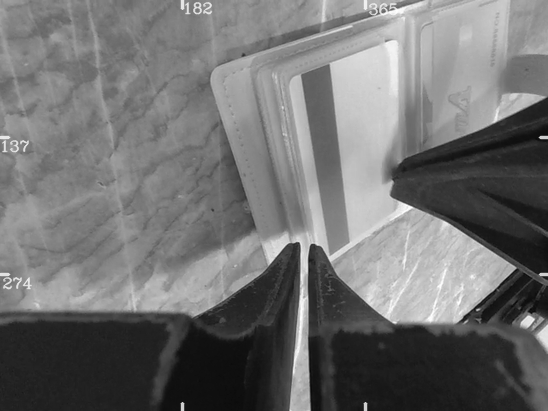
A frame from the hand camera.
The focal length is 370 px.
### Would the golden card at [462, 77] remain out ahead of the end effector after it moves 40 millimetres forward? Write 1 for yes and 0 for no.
1

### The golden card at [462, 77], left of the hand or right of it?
right

